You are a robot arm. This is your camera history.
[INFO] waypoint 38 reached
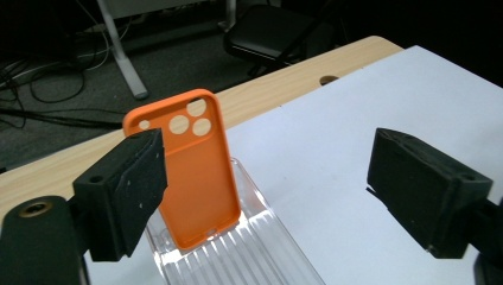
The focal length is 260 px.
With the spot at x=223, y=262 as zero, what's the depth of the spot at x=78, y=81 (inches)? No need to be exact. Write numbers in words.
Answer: forty-four inches
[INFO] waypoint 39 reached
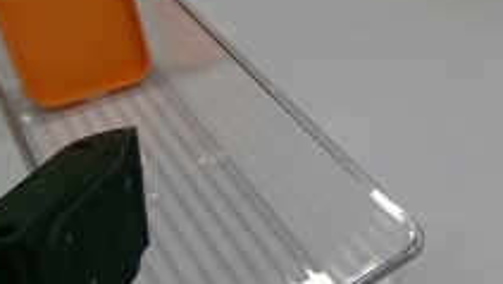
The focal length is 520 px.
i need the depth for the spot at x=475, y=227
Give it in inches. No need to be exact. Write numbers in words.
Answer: ten inches
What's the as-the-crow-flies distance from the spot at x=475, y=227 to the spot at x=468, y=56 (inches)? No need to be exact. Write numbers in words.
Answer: seven inches
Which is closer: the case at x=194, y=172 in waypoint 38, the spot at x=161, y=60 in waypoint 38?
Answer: the case at x=194, y=172 in waypoint 38
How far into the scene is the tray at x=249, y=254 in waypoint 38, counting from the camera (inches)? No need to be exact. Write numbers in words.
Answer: ten inches
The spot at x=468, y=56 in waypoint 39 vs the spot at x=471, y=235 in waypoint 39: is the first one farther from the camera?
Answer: yes
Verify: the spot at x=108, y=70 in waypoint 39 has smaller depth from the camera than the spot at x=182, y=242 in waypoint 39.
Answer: no
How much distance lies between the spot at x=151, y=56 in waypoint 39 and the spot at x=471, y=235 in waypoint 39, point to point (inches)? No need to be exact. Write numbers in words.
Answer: nine inches
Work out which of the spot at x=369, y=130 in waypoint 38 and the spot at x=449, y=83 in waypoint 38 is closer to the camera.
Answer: the spot at x=369, y=130 in waypoint 38
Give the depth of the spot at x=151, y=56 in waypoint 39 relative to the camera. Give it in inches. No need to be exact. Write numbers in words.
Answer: fifteen inches
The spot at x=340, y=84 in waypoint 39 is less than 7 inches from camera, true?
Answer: no
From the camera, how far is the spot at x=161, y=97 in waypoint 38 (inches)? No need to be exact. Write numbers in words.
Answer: fifty-three inches
